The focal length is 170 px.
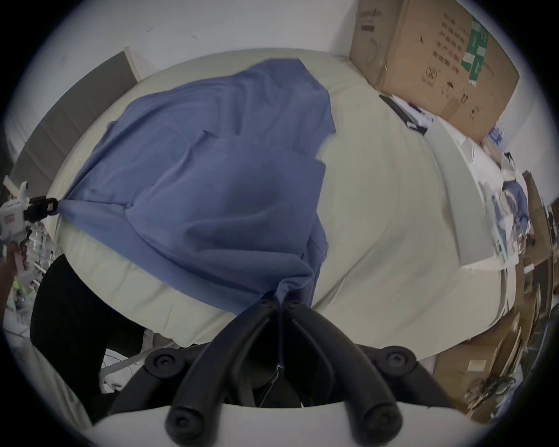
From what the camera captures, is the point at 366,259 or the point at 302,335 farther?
the point at 366,259

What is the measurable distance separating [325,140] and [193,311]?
247mm

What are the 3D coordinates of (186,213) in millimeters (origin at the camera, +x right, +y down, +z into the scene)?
(-94, -10, 150)

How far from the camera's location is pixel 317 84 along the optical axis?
263mm

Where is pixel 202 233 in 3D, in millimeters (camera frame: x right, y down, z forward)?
(-70, 9, 142)

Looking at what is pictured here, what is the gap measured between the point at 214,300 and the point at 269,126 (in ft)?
0.703

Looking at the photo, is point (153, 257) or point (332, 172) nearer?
point (153, 257)

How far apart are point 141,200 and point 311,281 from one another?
0.676ft

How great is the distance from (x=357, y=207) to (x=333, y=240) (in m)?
0.048

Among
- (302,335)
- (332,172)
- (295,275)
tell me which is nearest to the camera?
(302,335)

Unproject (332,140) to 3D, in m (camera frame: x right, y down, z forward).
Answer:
(0.072, -0.115, 0.201)

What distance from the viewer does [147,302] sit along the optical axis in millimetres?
117

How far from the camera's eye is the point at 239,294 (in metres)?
0.128

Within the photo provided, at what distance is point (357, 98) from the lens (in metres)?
0.268

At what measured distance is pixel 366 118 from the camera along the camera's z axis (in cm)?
23.3

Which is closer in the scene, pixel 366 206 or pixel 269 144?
pixel 366 206

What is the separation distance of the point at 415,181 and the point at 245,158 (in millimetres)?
231

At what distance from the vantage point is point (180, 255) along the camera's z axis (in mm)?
134

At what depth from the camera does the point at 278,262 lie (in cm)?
13.1

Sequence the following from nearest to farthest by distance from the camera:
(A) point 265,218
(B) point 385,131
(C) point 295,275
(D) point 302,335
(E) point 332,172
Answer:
1. (D) point 302,335
2. (C) point 295,275
3. (A) point 265,218
4. (E) point 332,172
5. (B) point 385,131

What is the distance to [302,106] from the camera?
0.728ft

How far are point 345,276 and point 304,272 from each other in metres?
0.038

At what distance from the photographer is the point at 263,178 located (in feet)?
0.543
